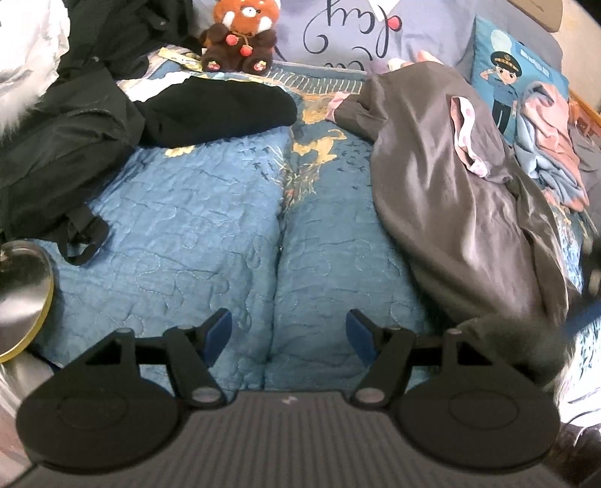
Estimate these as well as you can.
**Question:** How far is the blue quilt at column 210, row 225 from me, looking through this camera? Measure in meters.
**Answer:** Roughly 0.289 m.

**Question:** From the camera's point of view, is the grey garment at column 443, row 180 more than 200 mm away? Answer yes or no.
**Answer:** Yes.

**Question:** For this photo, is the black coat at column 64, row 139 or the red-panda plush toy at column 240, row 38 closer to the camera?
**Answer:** The black coat, it seems.

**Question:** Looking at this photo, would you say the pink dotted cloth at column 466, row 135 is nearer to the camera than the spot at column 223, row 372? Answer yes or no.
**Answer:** No.

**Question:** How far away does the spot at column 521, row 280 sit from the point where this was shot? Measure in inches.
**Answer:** The camera is 9.9 in from the spot at column 521, row 280.

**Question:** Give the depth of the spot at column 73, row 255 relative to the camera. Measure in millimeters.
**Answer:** It's about 225 mm away.

